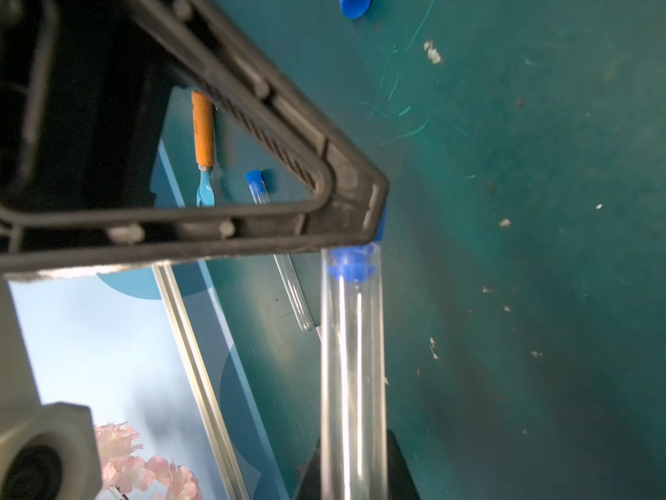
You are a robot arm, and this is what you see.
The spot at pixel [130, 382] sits 50.6 centimetres from the camera.
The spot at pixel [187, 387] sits 53.2 centimetres from the camera.
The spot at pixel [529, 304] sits 12.0 centimetres from the camera.
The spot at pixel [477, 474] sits 15.9 centimetres from the camera.
